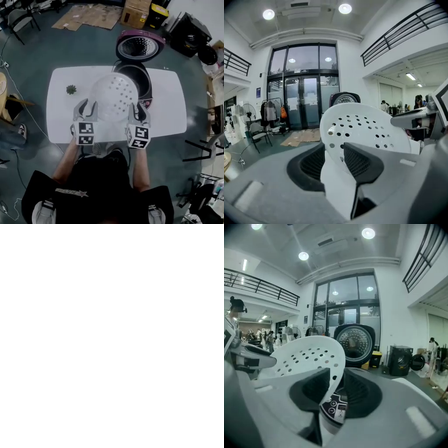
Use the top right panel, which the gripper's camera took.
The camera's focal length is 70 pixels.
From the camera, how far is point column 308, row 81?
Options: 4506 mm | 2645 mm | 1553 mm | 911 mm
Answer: 2645 mm
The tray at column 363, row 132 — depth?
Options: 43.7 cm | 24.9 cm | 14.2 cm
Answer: 14.2 cm
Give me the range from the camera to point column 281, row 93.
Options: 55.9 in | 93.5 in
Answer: 93.5 in
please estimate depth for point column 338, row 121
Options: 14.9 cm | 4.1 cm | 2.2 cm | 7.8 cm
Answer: 14.9 cm
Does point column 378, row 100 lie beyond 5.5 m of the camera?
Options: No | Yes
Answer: No
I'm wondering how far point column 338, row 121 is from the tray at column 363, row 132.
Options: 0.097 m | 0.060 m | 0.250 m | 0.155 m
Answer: 0.060 m
